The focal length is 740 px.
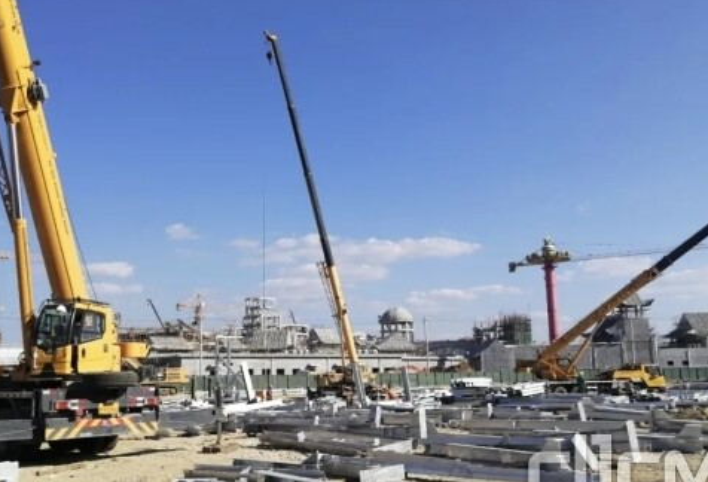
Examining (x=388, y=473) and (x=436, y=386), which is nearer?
(x=388, y=473)

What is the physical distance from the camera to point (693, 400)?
2725 cm

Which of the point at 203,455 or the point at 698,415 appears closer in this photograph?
the point at 203,455

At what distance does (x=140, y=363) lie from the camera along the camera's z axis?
18.5 m

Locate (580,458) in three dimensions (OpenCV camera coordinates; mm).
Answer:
(3276, 3152, 10930)

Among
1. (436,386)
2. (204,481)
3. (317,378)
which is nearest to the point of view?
(204,481)

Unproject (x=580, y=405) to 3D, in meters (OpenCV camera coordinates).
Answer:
(5.51, 4.00, 18.35)

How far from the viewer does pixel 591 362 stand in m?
80.2

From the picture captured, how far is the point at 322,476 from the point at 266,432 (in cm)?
764

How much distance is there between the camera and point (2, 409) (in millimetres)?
15116

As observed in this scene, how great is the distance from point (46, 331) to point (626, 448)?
1163 cm

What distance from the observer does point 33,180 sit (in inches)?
631

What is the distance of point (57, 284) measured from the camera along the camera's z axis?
630 inches

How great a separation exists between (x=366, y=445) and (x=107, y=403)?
5.56 m

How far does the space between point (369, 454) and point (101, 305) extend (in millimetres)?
6902

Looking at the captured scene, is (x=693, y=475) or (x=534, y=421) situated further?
(x=534, y=421)

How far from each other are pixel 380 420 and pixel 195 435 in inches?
223

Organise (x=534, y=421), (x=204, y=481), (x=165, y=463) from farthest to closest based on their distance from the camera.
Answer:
(x=534, y=421) → (x=165, y=463) → (x=204, y=481)

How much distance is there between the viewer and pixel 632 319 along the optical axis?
7280 centimetres

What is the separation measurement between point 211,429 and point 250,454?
4.94m

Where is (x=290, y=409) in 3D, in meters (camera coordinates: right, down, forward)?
(-2.05, 5.46, 24.01)

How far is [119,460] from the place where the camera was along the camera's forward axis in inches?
606

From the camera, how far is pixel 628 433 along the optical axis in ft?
44.7
